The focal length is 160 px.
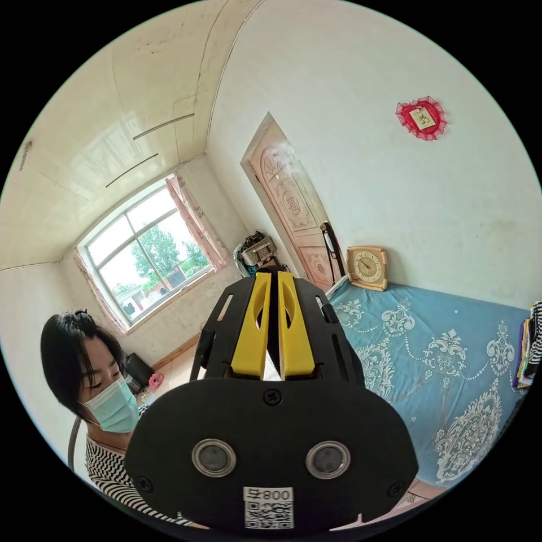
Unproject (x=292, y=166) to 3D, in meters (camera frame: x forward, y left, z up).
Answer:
(1.275, -0.190, 1.033)

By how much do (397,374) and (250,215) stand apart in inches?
101.18

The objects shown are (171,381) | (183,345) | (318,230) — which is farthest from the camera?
(183,345)

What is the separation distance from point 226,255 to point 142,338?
2.418 m

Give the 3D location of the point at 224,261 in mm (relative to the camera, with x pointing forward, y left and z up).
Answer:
(2722, 831, 259)

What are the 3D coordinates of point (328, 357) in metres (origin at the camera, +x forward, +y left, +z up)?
(0.063, -0.025, -0.036)

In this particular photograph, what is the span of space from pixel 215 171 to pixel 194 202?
71.7 cm

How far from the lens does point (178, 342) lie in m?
2.687

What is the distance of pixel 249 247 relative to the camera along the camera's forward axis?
227.9cm

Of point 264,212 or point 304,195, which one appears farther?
point 264,212

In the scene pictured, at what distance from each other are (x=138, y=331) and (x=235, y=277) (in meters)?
2.302

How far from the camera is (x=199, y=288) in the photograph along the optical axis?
276.1 cm

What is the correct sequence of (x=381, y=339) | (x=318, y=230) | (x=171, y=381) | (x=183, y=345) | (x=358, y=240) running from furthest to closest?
(x=183, y=345) → (x=171, y=381) → (x=318, y=230) → (x=358, y=240) → (x=381, y=339)

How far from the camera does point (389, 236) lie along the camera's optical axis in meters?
0.837

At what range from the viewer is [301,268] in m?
2.274

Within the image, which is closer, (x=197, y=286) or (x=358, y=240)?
(x=358, y=240)

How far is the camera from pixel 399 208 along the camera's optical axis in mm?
683

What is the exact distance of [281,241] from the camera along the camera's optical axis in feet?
7.037

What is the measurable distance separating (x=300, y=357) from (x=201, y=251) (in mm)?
3123

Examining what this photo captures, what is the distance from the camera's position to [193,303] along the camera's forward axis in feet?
9.024

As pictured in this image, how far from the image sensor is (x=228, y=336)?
7.1 cm

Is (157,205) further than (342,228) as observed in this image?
Yes

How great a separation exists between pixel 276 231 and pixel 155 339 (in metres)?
3.037
